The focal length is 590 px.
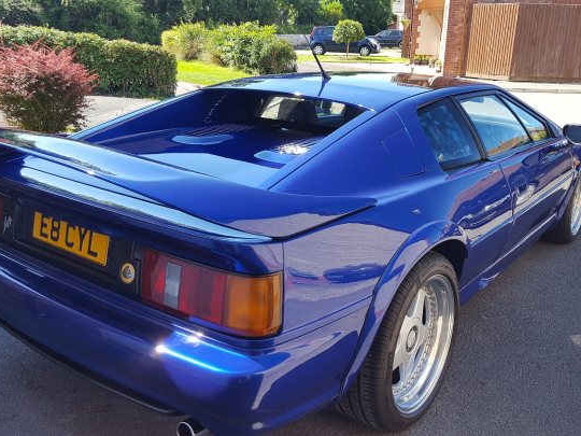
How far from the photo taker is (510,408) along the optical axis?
2689 millimetres

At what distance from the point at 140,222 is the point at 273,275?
44 cm

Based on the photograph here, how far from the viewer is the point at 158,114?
11.1 feet

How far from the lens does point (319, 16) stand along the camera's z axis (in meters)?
57.0

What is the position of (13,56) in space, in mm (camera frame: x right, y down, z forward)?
(-3140, -1833, 6920)

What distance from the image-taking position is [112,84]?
12.8 m

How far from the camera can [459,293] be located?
2956 mm

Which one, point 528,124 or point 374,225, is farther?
point 528,124

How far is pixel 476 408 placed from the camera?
2686 mm

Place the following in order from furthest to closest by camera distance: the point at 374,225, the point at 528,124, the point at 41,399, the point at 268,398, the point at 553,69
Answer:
1. the point at 553,69
2. the point at 528,124
3. the point at 41,399
4. the point at 374,225
5. the point at 268,398

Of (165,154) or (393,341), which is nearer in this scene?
(393,341)

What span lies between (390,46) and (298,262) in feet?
154

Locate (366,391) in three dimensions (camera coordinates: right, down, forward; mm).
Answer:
(296, 675, 2298)

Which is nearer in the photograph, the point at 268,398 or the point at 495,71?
the point at 268,398

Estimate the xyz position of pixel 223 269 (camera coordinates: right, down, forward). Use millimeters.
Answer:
(-202, 156, 1802)

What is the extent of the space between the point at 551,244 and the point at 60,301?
405cm

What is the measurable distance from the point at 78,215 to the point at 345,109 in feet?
4.46

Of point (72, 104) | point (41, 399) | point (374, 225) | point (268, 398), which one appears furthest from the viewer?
point (72, 104)

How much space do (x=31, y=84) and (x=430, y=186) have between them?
5.55 meters

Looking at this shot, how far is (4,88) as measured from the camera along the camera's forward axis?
673cm

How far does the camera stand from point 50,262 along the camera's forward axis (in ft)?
7.41

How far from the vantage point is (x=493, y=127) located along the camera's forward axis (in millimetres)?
3539

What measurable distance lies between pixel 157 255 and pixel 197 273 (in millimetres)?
161
